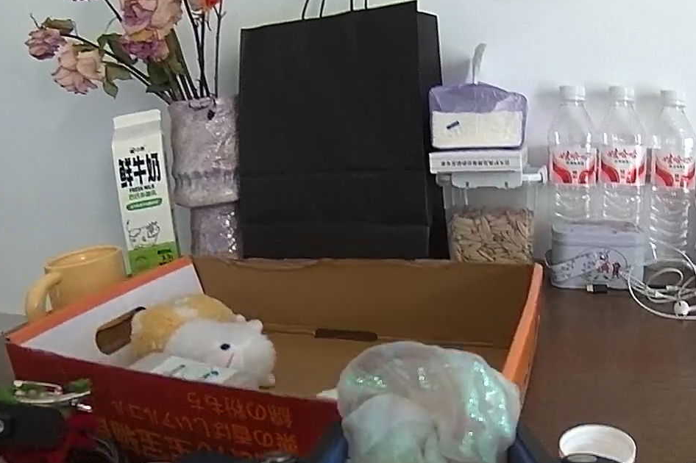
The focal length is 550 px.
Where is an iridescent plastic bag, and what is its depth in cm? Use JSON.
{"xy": [430, 419], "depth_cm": 12.5}
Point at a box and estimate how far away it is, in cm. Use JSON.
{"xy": [324, 313], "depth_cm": 47.5}
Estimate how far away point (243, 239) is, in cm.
70.3
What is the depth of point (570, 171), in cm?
62.9
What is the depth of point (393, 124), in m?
0.601
